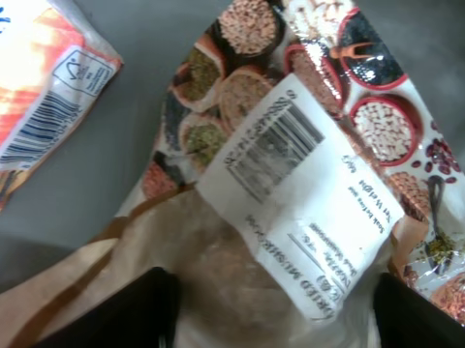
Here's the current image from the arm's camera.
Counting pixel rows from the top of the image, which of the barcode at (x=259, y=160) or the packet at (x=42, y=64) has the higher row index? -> the barcode
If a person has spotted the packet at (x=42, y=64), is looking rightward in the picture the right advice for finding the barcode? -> yes
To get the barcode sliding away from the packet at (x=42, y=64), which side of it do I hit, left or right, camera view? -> left
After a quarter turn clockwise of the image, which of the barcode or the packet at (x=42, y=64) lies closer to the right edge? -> the packet
